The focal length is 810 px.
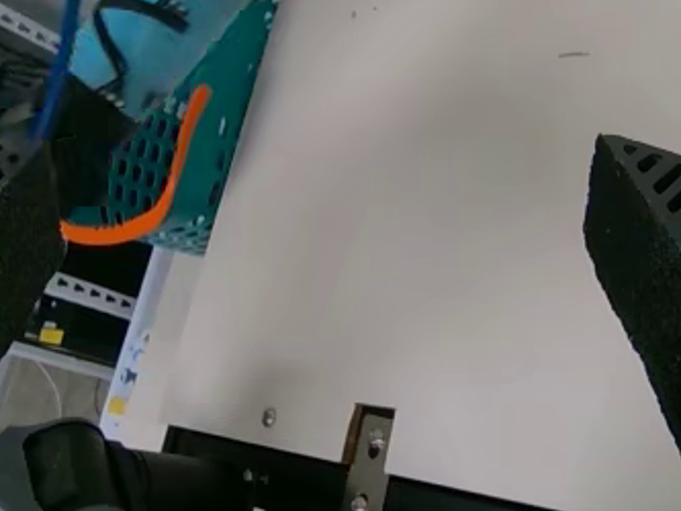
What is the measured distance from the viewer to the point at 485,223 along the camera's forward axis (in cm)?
52.7

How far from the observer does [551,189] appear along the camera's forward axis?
1.632ft

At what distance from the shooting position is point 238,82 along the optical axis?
78.4cm

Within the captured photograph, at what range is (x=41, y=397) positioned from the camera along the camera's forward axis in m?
2.508

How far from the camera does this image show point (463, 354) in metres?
0.508

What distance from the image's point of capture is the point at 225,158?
778 mm

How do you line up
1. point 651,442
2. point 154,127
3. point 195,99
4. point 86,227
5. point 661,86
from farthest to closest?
point 154,127 > point 86,227 > point 195,99 > point 661,86 > point 651,442

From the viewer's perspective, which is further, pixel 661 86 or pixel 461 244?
pixel 461 244

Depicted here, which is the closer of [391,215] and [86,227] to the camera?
[391,215]

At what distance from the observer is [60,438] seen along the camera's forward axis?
0.526 metres

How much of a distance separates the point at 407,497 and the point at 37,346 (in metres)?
1.195

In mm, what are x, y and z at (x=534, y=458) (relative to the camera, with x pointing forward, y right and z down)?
(450, 107, 111)

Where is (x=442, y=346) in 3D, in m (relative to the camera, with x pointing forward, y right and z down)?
(0.522, 0.066, 0.057)

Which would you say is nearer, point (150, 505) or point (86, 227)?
point (150, 505)

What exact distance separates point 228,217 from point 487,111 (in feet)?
0.965

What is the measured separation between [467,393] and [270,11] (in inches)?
19.34

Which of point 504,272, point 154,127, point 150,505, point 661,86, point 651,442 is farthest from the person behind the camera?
point 154,127

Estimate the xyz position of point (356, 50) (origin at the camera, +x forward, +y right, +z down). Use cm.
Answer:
(69.4, 1.5, -18.1)

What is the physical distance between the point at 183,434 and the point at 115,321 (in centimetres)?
91.8

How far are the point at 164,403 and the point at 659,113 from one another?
1.574 ft

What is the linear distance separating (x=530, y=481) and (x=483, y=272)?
0.430ft

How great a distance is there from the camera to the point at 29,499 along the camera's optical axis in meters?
0.482

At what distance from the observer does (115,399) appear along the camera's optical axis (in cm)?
131.7
